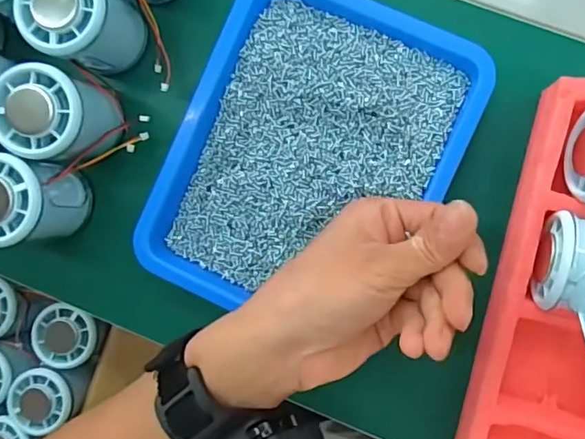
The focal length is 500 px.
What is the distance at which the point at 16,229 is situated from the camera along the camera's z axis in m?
0.335

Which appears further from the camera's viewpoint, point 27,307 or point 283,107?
point 27,307

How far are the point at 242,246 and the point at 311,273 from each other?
0.114 meters

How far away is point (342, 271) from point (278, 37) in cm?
17.4

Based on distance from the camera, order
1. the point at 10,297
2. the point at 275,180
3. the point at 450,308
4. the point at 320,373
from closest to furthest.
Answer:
1. the point at 450,308
2. the point at 320,373
3. the point at 275,180
4. the point at 10,297

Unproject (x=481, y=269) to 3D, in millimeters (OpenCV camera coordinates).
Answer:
(93, 24, 236)

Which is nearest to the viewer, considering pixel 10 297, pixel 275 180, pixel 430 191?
pixel 430 191

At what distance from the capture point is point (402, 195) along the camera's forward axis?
1.023 ft

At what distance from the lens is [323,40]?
0.327 metres

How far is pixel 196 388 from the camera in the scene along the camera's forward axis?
10.21 inches

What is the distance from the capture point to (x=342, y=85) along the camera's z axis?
0.323 meters

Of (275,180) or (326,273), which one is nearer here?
(326,273)

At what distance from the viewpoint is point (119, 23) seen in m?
0.348

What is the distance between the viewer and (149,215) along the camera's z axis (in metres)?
0.350

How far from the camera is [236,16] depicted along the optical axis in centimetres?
32.9

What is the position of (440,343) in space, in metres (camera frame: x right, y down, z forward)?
(0.068, 0.056, 0.224)

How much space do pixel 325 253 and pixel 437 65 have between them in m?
0.153

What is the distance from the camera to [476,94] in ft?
0.969

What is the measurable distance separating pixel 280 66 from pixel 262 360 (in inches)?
7.40

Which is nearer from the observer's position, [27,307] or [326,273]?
[326,273]

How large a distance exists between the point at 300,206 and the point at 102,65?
0.166 meters

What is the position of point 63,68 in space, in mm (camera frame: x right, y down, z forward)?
(-134, -91, 320)

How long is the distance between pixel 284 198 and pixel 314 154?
1.38 inches
